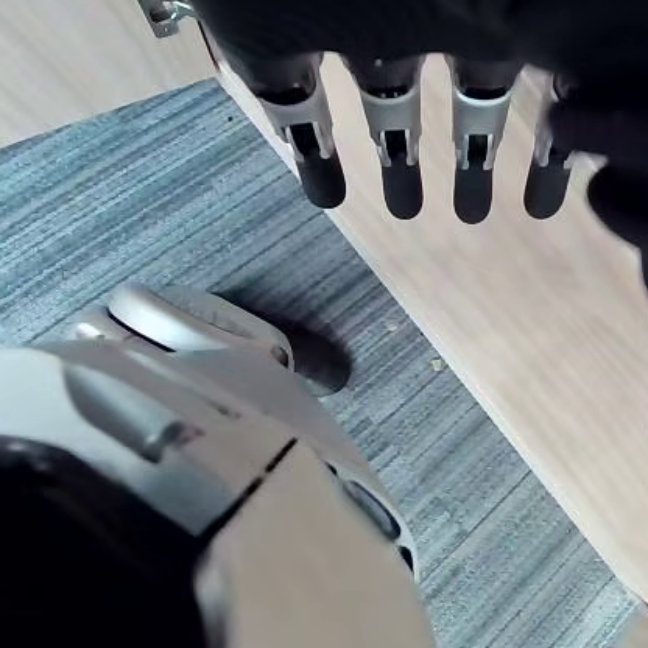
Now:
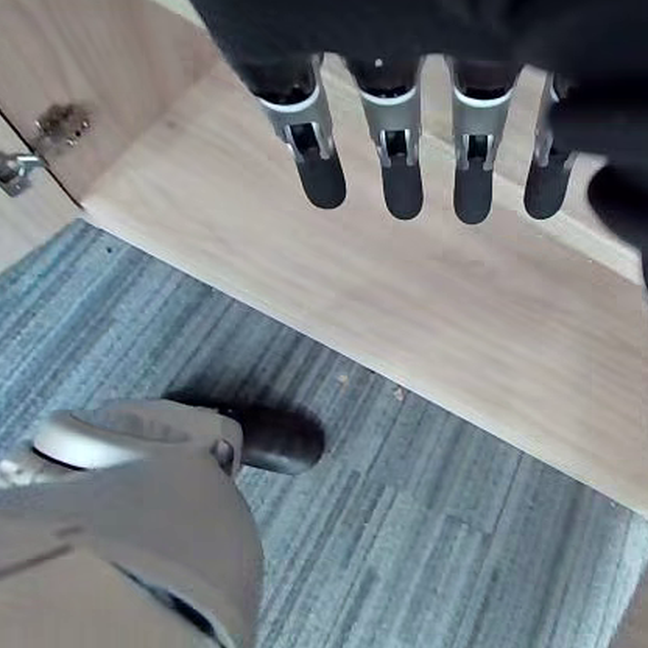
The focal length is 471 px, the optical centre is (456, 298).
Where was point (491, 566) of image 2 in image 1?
[456, 560]
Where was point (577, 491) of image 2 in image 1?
[568, 532]
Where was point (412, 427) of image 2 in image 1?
[436, 401]
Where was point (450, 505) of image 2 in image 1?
[442, 488]
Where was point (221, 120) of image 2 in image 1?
hidden
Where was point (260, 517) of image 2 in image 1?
hidden
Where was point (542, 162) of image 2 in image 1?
on the gripper
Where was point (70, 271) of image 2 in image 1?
[189, 126]
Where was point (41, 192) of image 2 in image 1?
[185, 41]
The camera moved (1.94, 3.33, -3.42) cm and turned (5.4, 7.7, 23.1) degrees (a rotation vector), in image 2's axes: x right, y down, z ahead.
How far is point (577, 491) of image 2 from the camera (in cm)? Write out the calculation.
In image 1: (568, 532)
Lens distortion: small
With the camera's turn undone = (568, 532) rotated by (-5.4, -7.7, -23.1) degrees = (600, 527)
Parallax in y = 527 - 491 = 36 px
Pixels from centre = 527 - 298 = 229 px
Depth = (focal length · move down - pixels from centre · move ahead) / parallax = (471 · 3.33 - 229 · (-3.42)) / 36 = (1568.43 - (-783.18)) / 36 = 2351.61 / 36 = 65.3 cm
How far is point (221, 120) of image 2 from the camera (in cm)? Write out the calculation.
In image 1: hidden, so can't triangulate
Depth ≈ 58.6 cm
